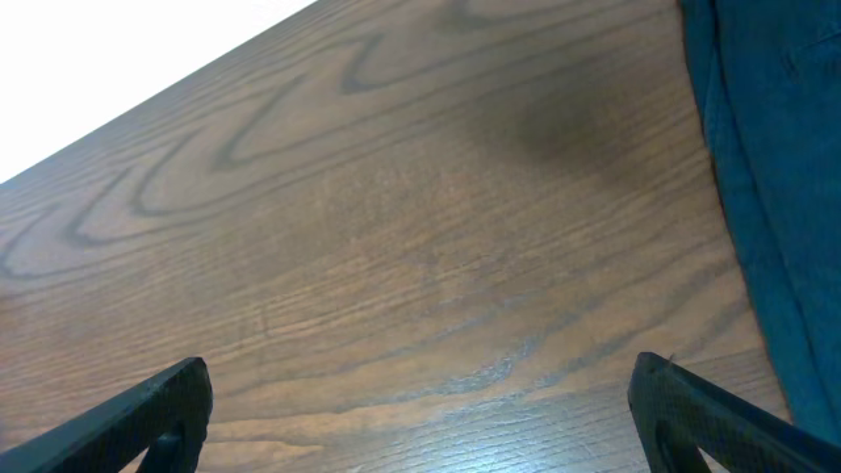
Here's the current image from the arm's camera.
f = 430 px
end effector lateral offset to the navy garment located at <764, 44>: Right by 7 inches.
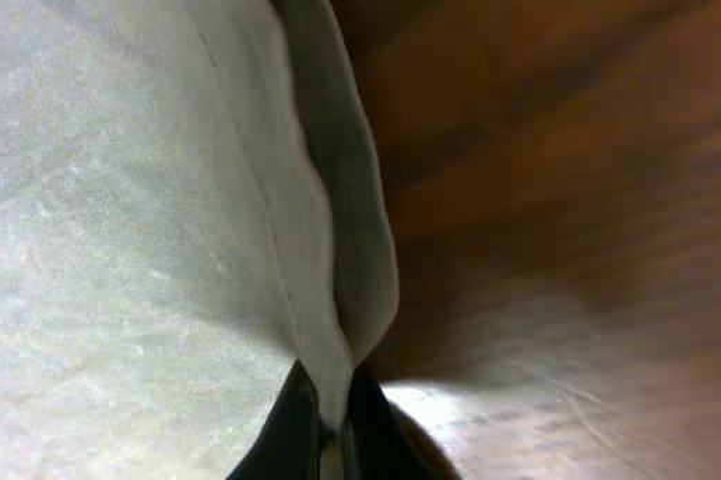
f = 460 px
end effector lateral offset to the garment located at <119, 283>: Left by 2 inches.
